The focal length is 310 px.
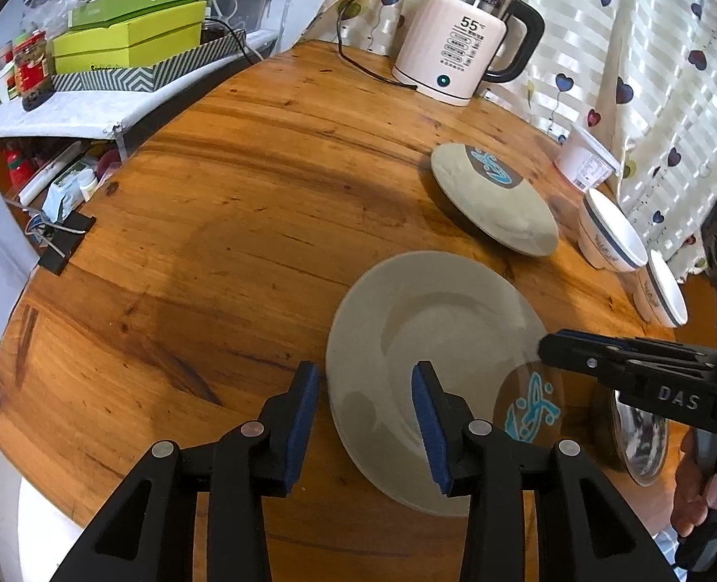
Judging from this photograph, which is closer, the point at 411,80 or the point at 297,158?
the point at 297,158

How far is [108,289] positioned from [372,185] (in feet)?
0.685

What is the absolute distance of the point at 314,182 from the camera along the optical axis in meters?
0.224

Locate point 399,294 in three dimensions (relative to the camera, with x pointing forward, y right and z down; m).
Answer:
(0.167, 0.022, 0.002)

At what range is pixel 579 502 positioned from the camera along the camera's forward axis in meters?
0.043

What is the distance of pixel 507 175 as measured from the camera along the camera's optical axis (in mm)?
296

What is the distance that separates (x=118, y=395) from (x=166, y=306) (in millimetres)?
58

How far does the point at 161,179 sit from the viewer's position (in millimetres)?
188

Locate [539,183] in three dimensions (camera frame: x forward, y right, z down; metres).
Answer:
(0.354, 0.251, -0.150)

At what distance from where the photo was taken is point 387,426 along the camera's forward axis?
127mm

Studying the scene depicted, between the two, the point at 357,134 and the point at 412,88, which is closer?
the point at 357,134

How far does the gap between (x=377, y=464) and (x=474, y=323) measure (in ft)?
0.347

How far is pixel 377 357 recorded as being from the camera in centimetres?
14.5

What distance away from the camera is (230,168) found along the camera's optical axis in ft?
0.689

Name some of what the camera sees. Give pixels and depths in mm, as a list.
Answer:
- brown-and-blue emblem (494,167): 296 mm
- plain grey-green round ceramic plate (430,337): 167 mm
- pale pink electric kettle (457,53): 337 mm
- round wooden table (245,198): 199 mm

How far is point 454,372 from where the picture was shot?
16.1 cm

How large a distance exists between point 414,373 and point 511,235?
0.624ft

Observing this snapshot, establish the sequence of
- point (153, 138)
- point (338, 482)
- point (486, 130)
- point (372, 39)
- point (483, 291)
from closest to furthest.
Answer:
point (338, 482)
point (483, 291)
point (153, 138)
point (486, 130)
point (372, 39)
